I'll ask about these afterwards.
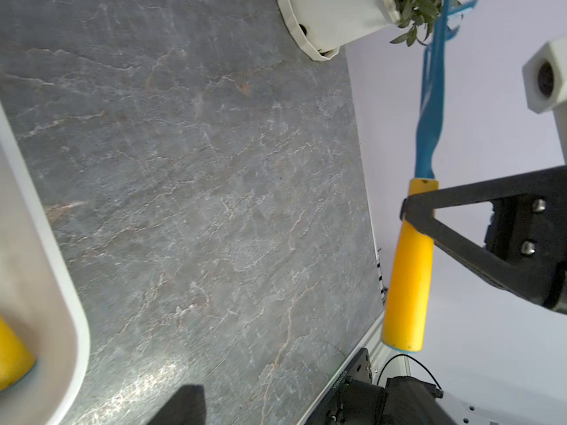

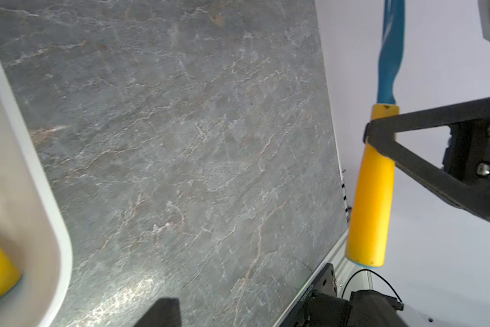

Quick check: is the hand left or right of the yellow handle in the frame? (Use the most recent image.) left
